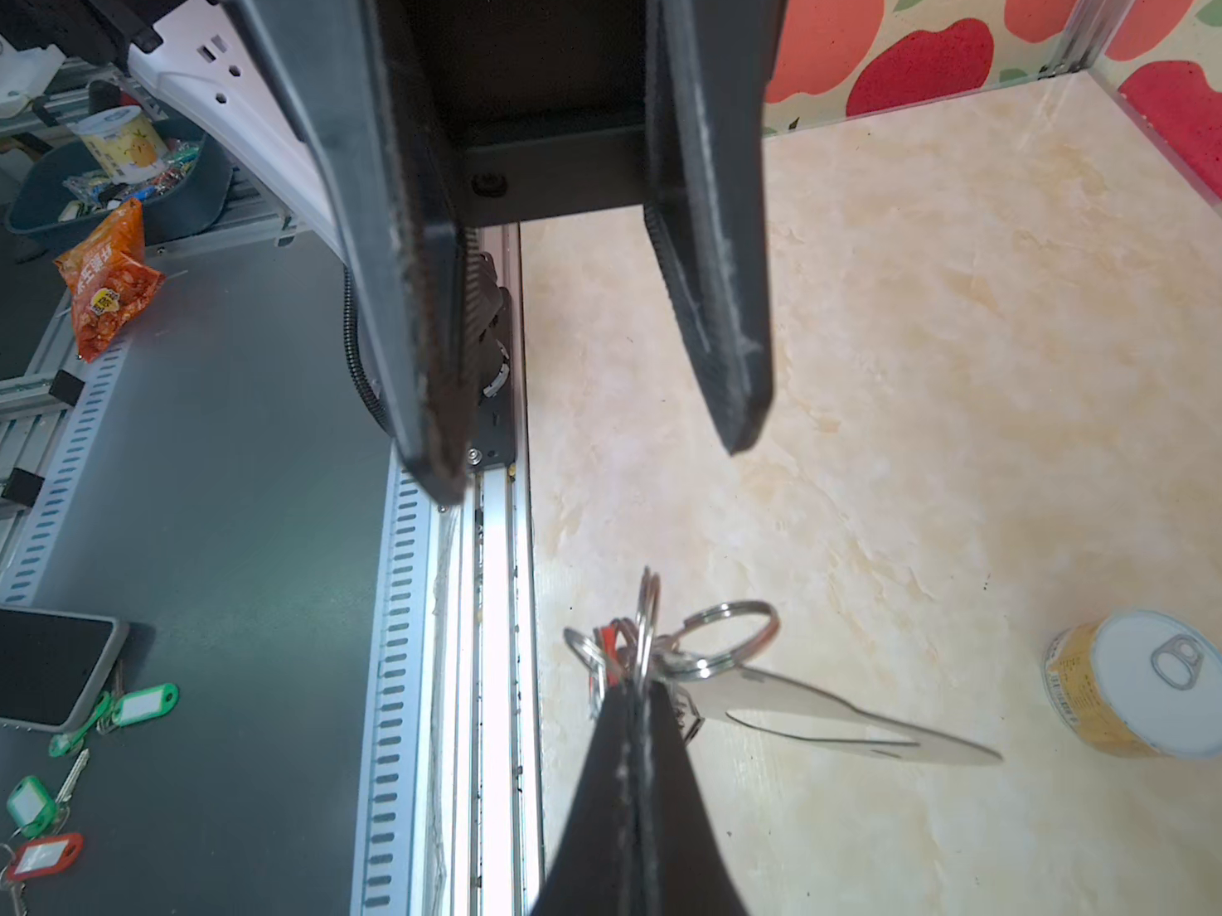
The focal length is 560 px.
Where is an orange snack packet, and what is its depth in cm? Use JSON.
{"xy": [103, 268], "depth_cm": 62.0}
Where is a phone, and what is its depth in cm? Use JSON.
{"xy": [25, 665], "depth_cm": 45.8}
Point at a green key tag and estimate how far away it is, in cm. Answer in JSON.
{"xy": [141, 706], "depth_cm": 44.3}
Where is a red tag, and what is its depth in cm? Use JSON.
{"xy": [47, 855], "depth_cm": 40.1}
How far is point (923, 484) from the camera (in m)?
0.459
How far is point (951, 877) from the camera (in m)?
0.342
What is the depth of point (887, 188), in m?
0.621
